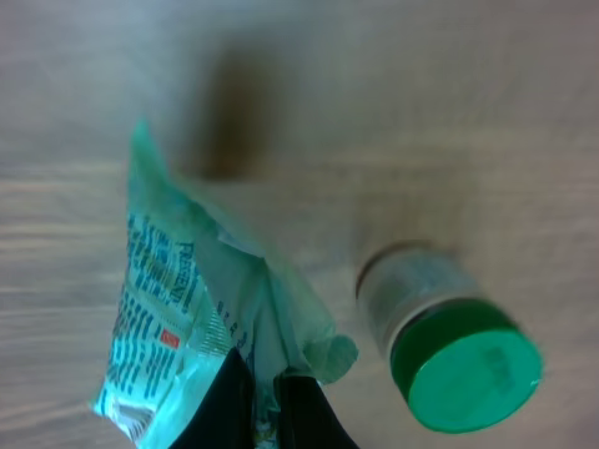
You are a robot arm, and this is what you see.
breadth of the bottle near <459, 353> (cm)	5.9
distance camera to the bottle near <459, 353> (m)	0.175
